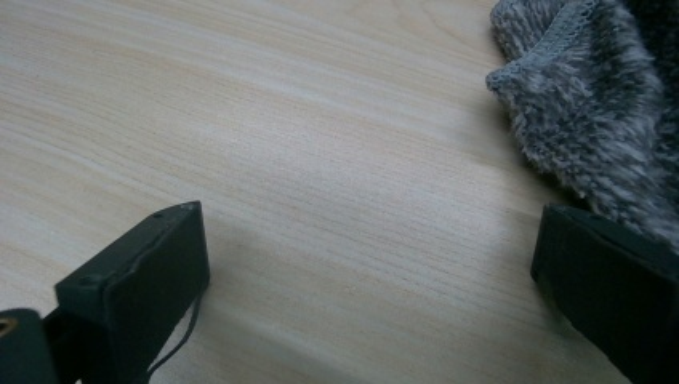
1. Which is closer to where the photo was taken from, the spot at (162, 76) or the spot at (319, 234)?
the spot at (319, 234)
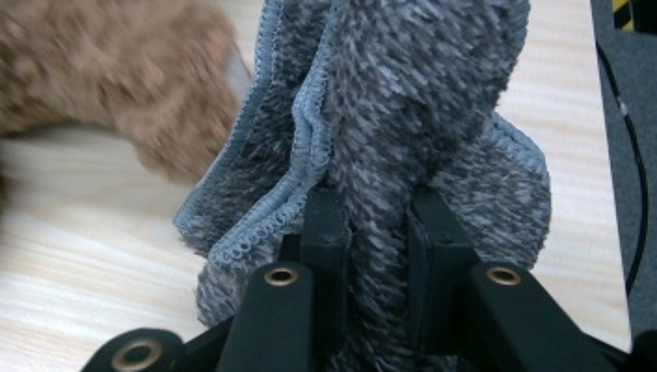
2. Which is closer to where the photo was taken from, the spot at (603, 272) or the grey cloth at (388, 149)?
the grey cloth at (388, 149)
